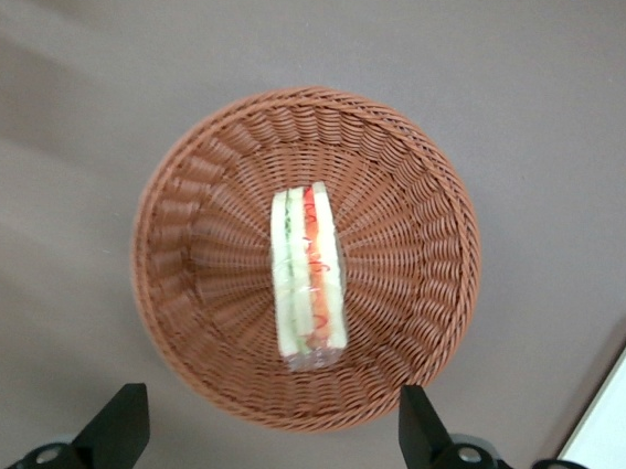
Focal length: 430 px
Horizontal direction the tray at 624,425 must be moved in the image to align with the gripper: left.
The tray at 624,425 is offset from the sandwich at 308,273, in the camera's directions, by 31cm right, 16cm down and 11cm forward.
